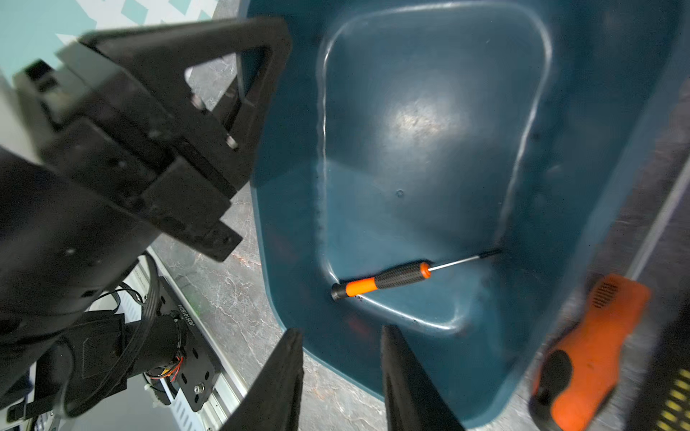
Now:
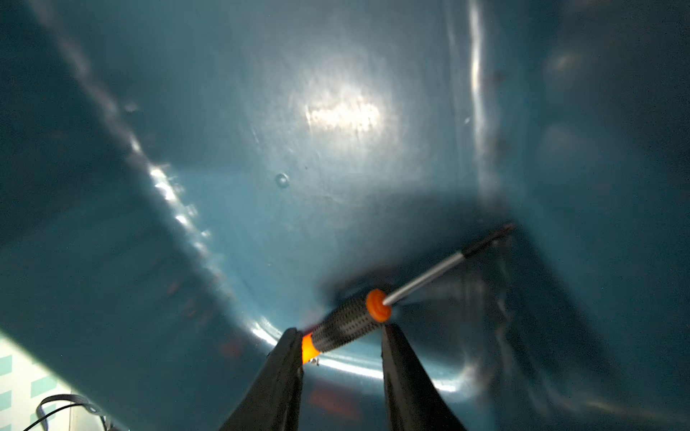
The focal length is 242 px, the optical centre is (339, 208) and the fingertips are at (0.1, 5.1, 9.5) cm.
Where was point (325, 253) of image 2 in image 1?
[400, 239]
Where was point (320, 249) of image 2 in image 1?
[398, 236]
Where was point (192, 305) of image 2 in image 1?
[306, 239]
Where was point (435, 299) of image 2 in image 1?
[450, 279]
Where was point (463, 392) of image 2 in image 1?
[447, 331]
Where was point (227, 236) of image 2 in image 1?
[343, 208]
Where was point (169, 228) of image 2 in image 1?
[313, 191]
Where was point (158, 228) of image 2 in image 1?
[310, 190]
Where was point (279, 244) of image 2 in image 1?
[376, 223]
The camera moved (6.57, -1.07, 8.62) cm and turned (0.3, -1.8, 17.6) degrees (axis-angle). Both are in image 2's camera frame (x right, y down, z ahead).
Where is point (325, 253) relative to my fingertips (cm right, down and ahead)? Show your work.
In image 1: (400, 239)
Lens distortion: small
Corrected for the turn = (400, 239) rotated by (-0.3, 1.8, -17.6) degrees = (415, 219)
Parallax in x = 415 − 325 = 90 px
Pixels from centre = 415 − 339 = 76 px
Depth = (focal length × move right − pixels from centre × move ahead) ÷ parallax = (242 × 6.57 − 76 × 8.62) ÷ 90 = (1589.94 − 655.12) ÷ 90 = 934.82 ÷ 90 = 10.4 cm
Right of the camera = (x − centre x) × depth ÷ focal length = (325 − 339) × 10.4 ÷ 242 = -0.6 cm
Down from the camera = (y − centre y) × depth ÷ focal length = (253 − 208) × 10.4 ÷ 242 = 1.9 cm
Offset = (right, down, depth) − fingertips = (-0.6, 1.9, 10.4) − (0.1, 5.1, 9.5) = (-0.7, -3.2, 0.9) cm
If I closed now, would that point be between the fingertips? no
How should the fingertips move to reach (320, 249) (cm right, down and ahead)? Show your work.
In image 1: (398, 236)
Lens distortion: small
Corrected for the turn = (398, 236) rotated by (-0.3, 1.8, -17.6) degrees = (412, 217)
Parallax in x = 412 − 320 = 92 px
Pixels from centre = 412 − 339 = 73 px
Depth = (focal length × move right − pixels from centre × move ahead) ÷ parallax = (242 × 6.57 − 73 × 8.62) ÷ 92 = (1589.94 − 629.26) ÷ 92 = 960.68 ÷ 92 = 10.4 cm
Right of the camera ≈ -0.8 cm
Down from the camera ≈ 1.6 cm
Offset = (right, down, depth) − fingertips = (-0.8, 1.6, 10.4) − (0.1, 5.1, 9.5) = (-0.9, -3.5, 0.9) cm
If I closed now, would that point be between the fingertips? no
